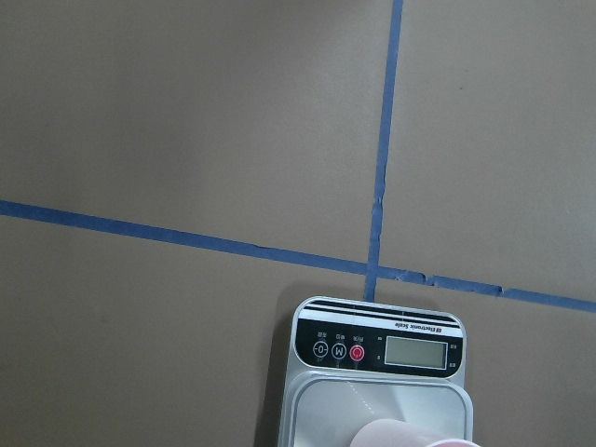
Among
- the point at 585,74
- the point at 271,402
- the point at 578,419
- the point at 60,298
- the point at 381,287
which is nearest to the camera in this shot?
the point at 60,298

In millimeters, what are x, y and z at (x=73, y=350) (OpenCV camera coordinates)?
(-157, 87, 301)

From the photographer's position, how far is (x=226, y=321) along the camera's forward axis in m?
0.330

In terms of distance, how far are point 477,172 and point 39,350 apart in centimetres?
38.7

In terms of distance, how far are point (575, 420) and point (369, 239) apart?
25.9 centimetres

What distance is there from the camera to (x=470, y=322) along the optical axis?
1.257ft

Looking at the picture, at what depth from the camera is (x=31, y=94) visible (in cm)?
31.7

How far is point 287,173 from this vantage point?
0.359 meters

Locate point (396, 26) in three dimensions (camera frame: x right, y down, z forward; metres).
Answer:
(0.092, -0.187, 0.406)

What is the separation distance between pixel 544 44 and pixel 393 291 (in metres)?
0.313

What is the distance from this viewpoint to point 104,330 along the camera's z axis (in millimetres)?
308

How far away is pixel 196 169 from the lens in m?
0.341

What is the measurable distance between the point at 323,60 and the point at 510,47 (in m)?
0.204

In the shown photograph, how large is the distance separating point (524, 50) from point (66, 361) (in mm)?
499

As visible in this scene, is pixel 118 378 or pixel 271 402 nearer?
pixel 118 378

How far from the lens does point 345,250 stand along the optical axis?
0.363 metres

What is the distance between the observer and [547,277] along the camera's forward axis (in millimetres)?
411

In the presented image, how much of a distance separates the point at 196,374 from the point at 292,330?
78 millimetres

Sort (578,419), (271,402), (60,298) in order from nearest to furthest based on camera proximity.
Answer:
(60,298)
(271,402)
(578,419)

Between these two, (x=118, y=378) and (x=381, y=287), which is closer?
(x=118, y=378)

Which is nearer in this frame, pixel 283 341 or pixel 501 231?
pixel 283 341

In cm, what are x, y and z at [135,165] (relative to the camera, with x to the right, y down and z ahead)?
(-12.4, -4.6, 32.9)

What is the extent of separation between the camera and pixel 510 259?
0.403 metres
